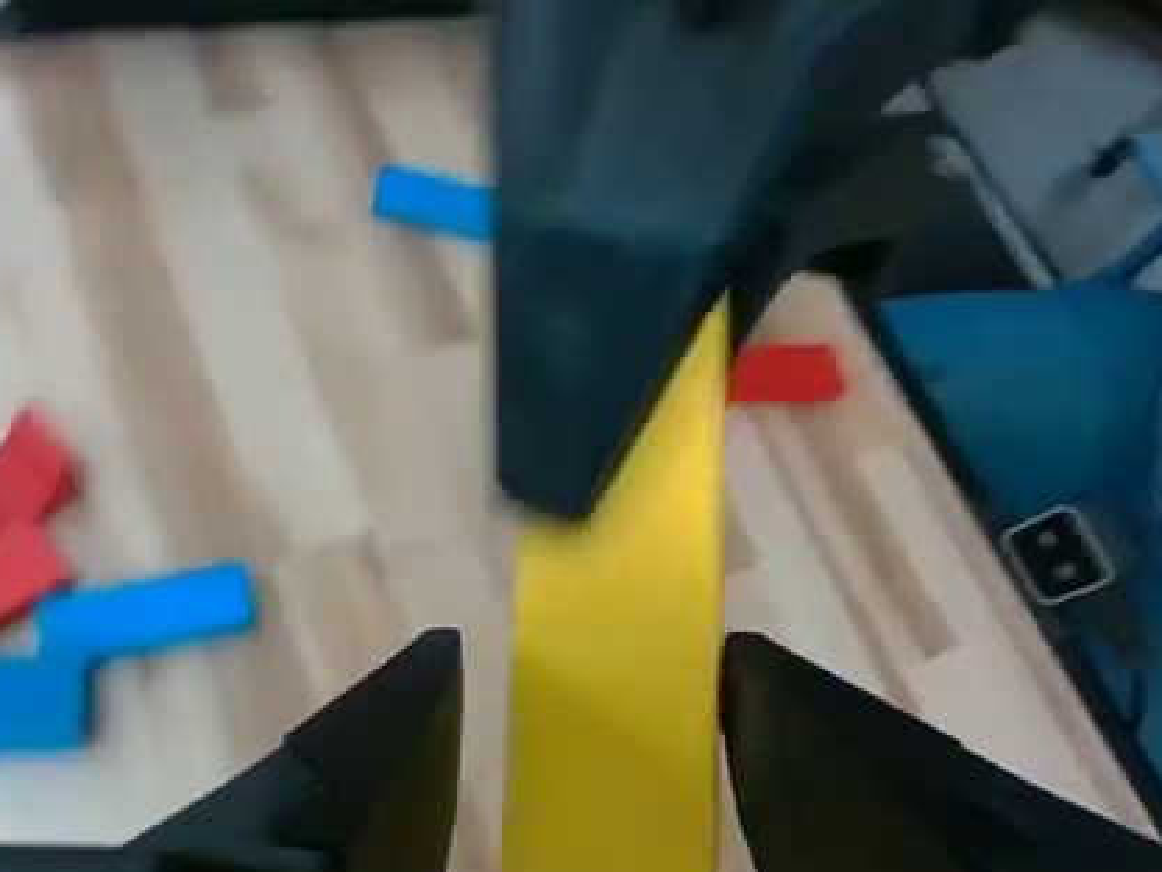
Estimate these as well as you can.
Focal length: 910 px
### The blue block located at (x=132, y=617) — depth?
About 0.328 m.

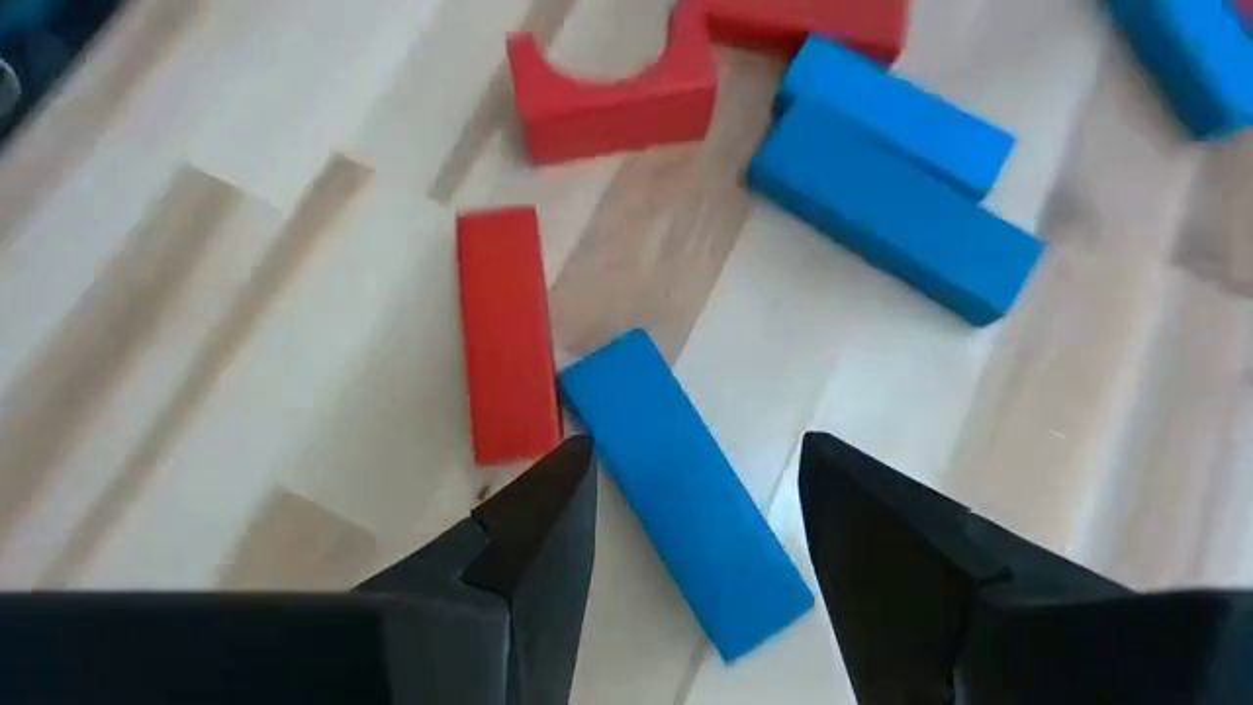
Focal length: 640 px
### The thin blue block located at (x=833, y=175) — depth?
About 0.196 m.

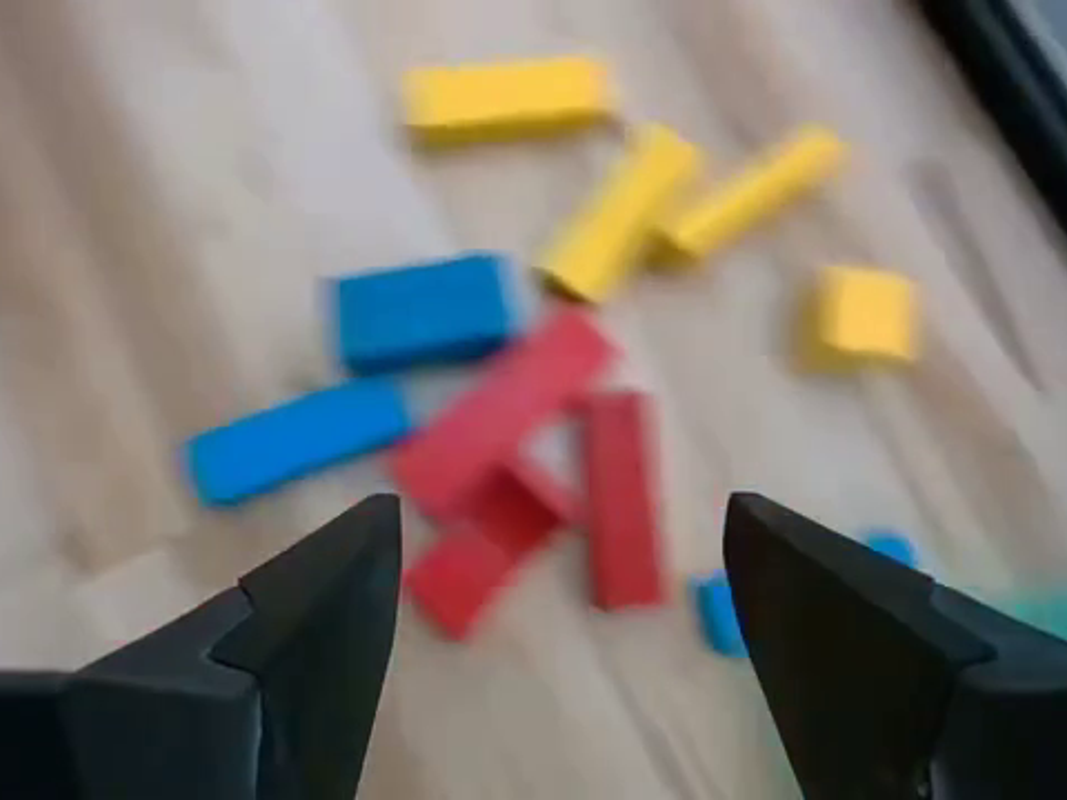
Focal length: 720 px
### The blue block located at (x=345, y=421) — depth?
About 0.250 m.

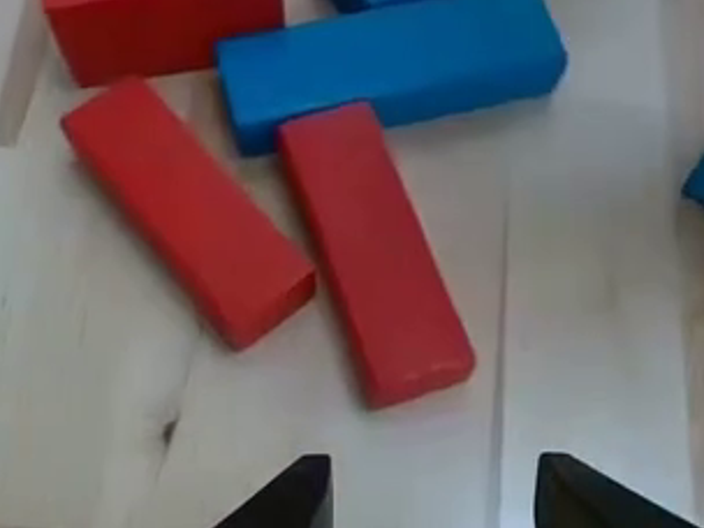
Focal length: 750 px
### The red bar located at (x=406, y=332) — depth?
About 0.169 m.

